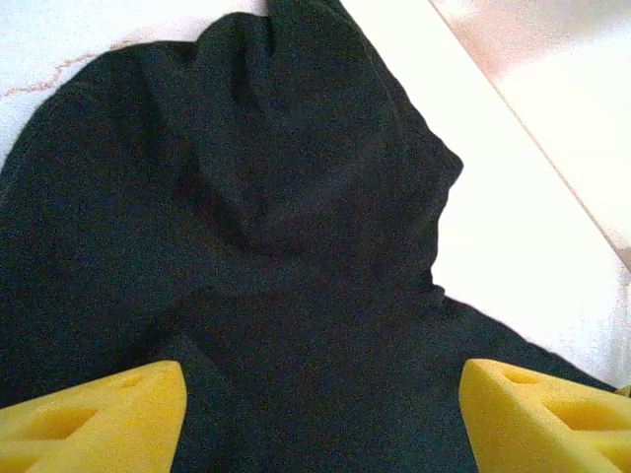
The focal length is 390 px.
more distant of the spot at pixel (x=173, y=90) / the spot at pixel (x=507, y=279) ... the spot at pixel (x=507, y=279)
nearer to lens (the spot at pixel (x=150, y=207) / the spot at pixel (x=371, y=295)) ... the spot at pixel (x=150, y=207)
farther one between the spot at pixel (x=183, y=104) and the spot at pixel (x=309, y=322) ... the spot at pixel (x=309, y=322)
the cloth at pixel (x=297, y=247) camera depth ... 199 mm
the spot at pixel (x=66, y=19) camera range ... 150 mm
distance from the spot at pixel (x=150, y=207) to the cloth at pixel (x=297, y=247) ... 74 mm
